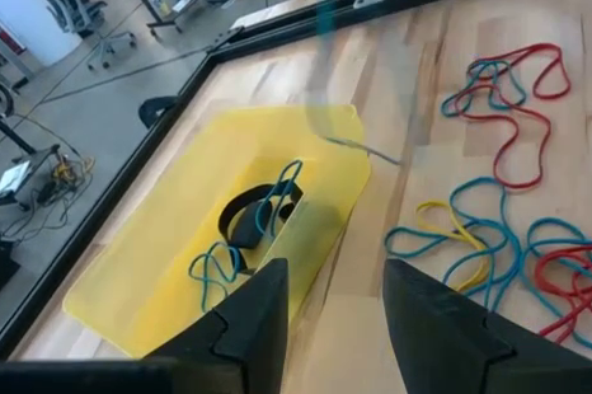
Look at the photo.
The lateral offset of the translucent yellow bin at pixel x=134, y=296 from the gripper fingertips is 17cm to the left.
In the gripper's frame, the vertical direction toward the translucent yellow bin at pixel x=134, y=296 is down.
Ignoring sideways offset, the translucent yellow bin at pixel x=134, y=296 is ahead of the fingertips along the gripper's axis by 25cm.
